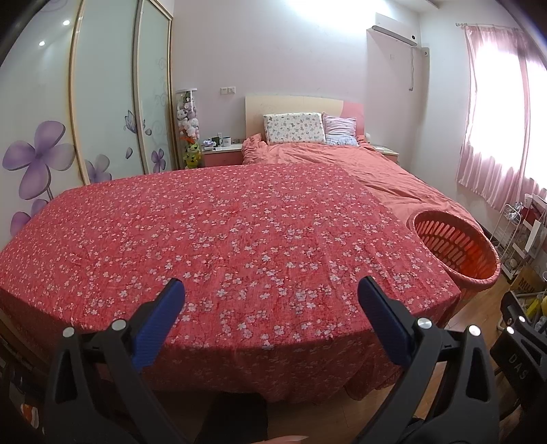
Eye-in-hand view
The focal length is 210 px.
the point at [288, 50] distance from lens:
182.3 cm
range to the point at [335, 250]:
30.5 cm
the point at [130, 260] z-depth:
27.3 cm
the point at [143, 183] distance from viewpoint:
56.0 cm
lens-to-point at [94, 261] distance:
25.8 cm
